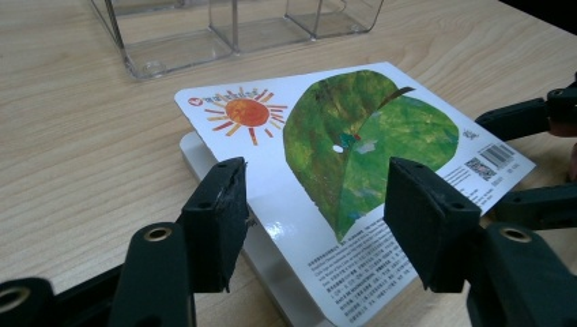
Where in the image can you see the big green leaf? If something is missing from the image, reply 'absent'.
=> (368, 139)
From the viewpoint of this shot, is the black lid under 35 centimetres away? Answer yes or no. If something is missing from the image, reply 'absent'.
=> absent
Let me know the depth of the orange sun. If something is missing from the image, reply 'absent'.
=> From where the picture was taken, the orange sun is about 16.1 centimetres away.
